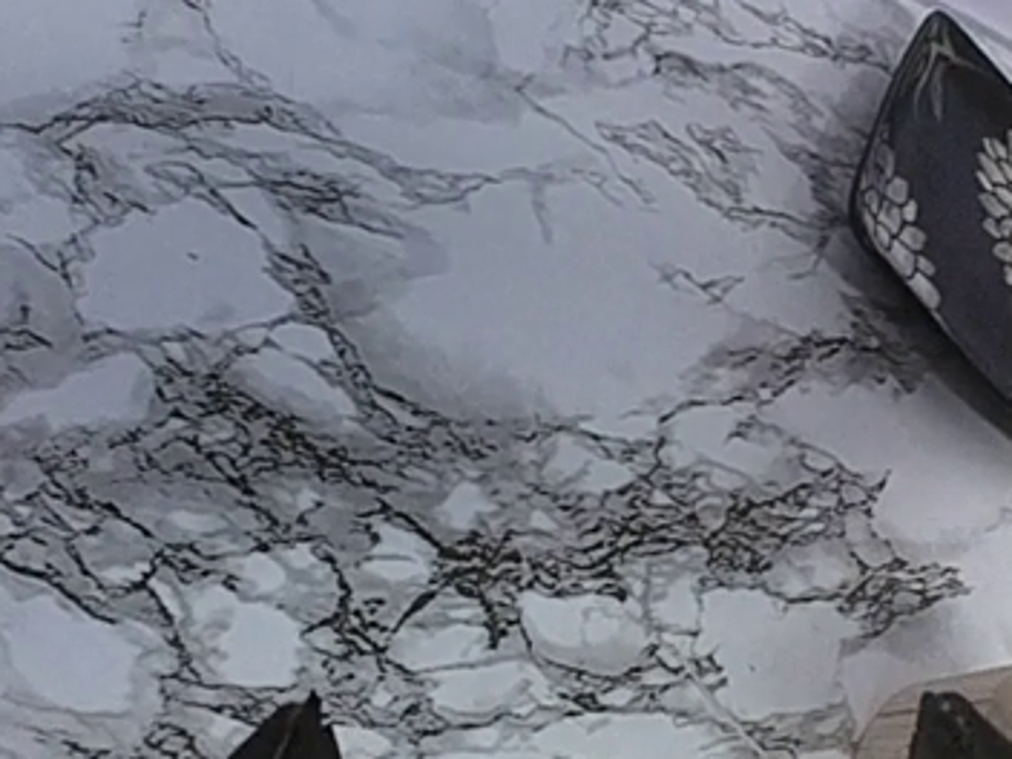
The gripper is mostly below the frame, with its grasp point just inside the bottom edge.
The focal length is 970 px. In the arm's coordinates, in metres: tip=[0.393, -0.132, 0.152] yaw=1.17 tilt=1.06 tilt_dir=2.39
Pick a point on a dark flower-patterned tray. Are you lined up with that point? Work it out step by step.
Dark flower-patterned tray: at (976, 202)
Where the gripper would land if it went straight down: (306, 745)
Error right in the picture ≈ 0.281 m
Error up in the picture ≈ 0.235 m
Picture right, in the arm's axes = (cos(yaw), sin(yaw)) = (cos(1.17), sin(1.17)) = (0.390, 0.921)
Picture up, in the arm's axes = (-sin(yaw), cos(yaw)) = (-0.921, 0.390)
Move = error right × picture right + error up × picture up = 0.281 × (0.390, 0.921) + 0.235 × (-0.921, 0.390) = (-0.107, 0.350) m
Goal = tip + move = (0.393, -0.132) + (-0.107, 0.350) = (0.286, 0.218) m
Distance to move = √((-0.107)² + 0.350²) = 0.366 m
Lined up (within 0.02 m)? 0.366 ≥ 0.02, so no
